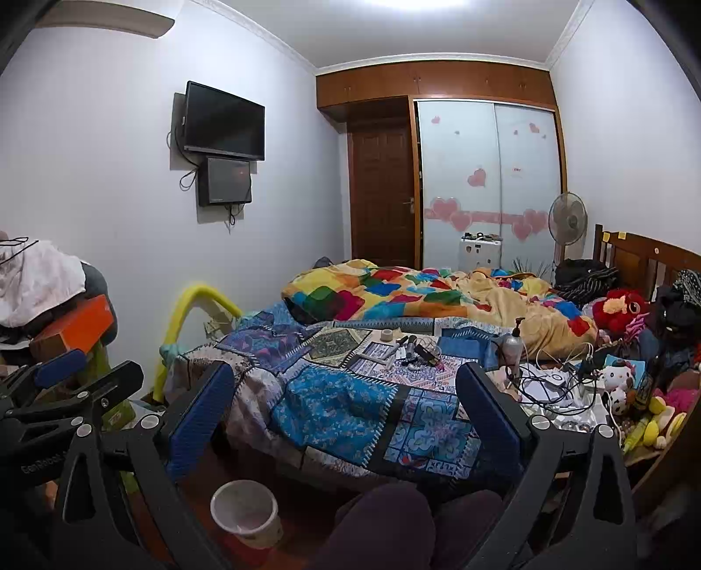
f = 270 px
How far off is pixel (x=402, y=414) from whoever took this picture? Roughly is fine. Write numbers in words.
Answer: Fifty-three centimetres
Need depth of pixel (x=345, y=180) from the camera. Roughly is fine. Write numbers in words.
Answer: Three hundred twenty-two centimetres
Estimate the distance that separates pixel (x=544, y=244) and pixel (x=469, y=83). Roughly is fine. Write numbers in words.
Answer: One hundred seventy-two centimetres
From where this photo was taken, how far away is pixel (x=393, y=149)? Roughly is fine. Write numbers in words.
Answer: Two hundred eighty-eight centimetres
